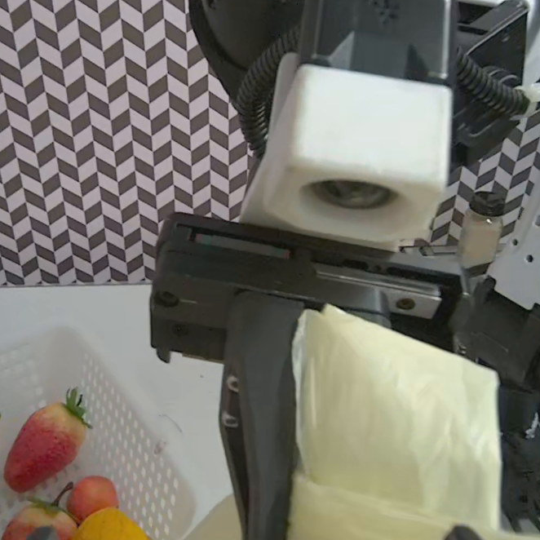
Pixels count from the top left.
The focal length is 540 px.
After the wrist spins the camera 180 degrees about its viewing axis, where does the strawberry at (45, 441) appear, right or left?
Right.
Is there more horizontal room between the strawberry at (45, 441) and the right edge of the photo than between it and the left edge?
Yes.
